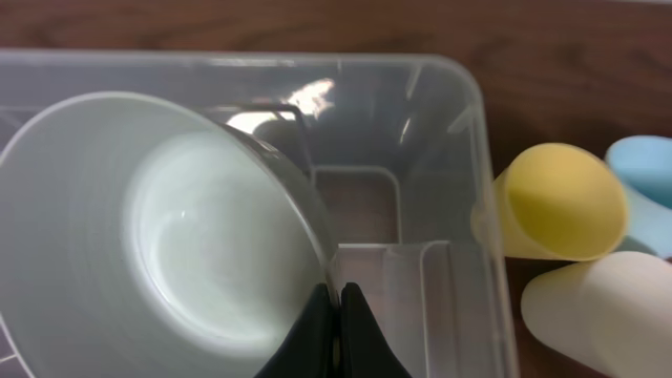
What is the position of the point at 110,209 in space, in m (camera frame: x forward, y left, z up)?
(0.134, 0.088, -0.009)

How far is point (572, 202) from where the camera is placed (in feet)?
0.75

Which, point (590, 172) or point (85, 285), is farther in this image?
point (590, 172)

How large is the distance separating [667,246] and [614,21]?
0.859 feet

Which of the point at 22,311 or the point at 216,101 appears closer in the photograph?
the point at 22,311

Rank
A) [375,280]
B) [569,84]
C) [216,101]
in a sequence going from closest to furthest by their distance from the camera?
[216,101], [375,280], [569,84]

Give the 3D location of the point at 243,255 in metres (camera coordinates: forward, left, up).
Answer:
(0.135, 0.036, -0.027)

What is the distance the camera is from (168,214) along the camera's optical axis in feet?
0.45

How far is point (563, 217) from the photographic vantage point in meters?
0.23

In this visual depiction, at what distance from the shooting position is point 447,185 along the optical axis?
0.19 metres

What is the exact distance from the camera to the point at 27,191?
0.389ft

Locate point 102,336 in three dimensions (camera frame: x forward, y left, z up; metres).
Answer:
(0.129, 0.088, -0.057)

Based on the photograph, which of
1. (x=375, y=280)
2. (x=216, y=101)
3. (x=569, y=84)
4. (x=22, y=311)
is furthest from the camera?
(x=569, y=84)

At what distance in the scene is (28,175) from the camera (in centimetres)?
11.6

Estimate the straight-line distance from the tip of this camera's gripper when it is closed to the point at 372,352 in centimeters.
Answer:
3.4

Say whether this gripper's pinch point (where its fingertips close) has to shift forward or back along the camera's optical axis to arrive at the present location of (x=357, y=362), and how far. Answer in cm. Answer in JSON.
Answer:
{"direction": "back", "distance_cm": 3.7}

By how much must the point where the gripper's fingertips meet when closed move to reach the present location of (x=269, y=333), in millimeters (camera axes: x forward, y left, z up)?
(42, 25, -24)

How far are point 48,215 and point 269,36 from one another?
27.2 cm

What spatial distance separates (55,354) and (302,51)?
29.7 cm

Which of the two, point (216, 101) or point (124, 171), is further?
point (216, 101)

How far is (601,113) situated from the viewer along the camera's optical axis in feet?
1.06

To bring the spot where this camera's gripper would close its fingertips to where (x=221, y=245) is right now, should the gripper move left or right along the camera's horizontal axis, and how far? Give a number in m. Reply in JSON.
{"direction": "left", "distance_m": 0.045}

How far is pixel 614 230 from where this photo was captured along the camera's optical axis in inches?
8.17

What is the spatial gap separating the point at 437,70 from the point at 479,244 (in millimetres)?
91

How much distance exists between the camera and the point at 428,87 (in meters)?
0.19

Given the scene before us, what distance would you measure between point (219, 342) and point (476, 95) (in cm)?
16.2

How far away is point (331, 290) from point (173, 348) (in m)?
0.09
